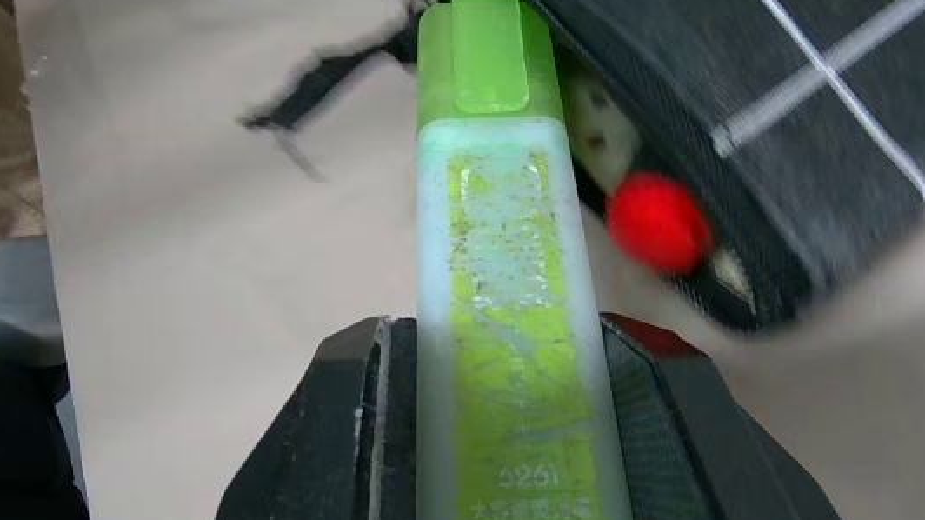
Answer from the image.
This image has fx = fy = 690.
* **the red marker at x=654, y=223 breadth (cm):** 1.9
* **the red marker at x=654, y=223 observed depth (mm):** 118
